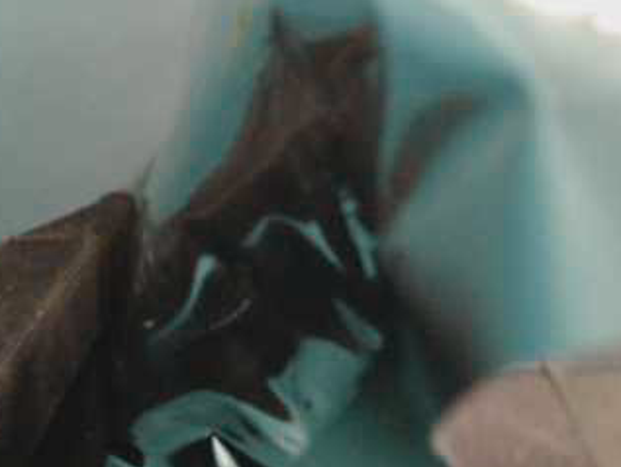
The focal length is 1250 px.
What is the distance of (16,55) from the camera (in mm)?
166

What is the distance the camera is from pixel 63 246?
0.378 feet

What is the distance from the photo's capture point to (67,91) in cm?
16.5

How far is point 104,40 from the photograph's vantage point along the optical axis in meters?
0.170

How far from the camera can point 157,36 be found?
17.2 centimetres

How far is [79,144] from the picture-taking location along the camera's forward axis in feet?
0.531

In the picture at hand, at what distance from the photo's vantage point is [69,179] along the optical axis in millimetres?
159
